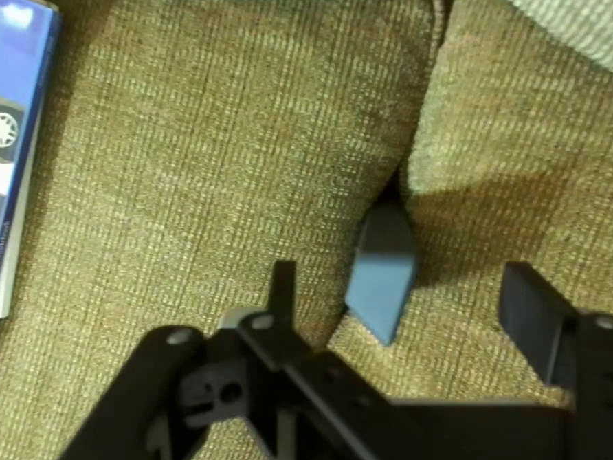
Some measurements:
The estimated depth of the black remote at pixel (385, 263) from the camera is 0.221 meters.
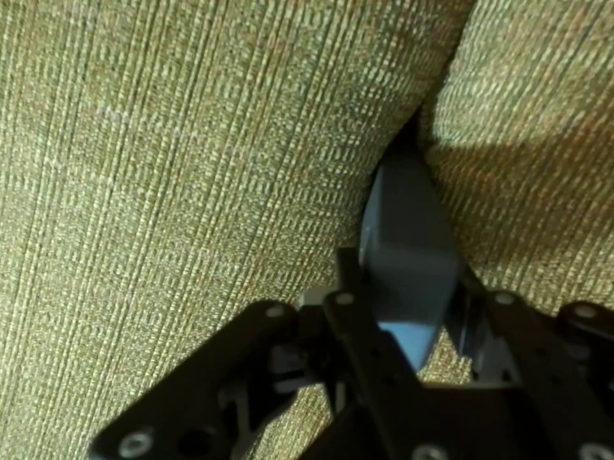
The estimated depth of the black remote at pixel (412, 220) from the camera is 0.160 meters.
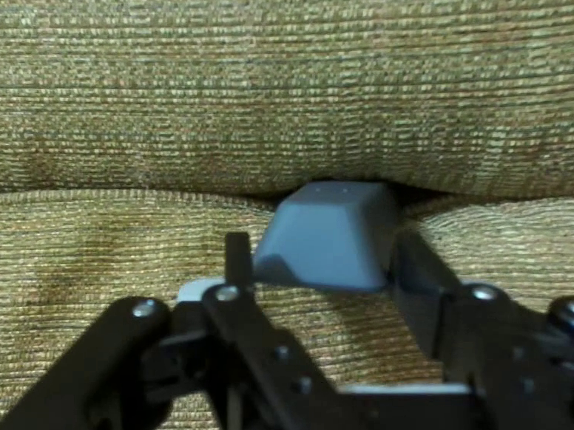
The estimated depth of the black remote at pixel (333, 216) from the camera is 0.167 meters.
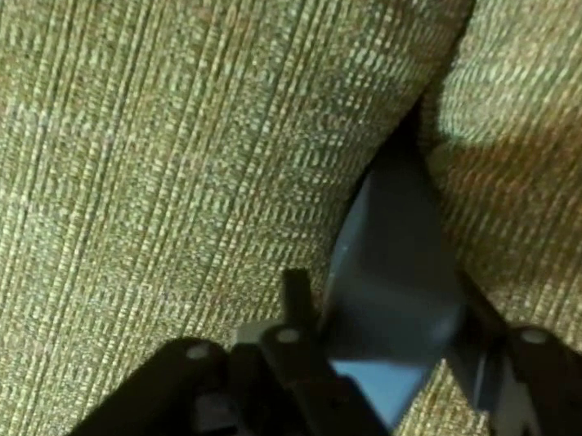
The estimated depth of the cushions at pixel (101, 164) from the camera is 0.190 meters.
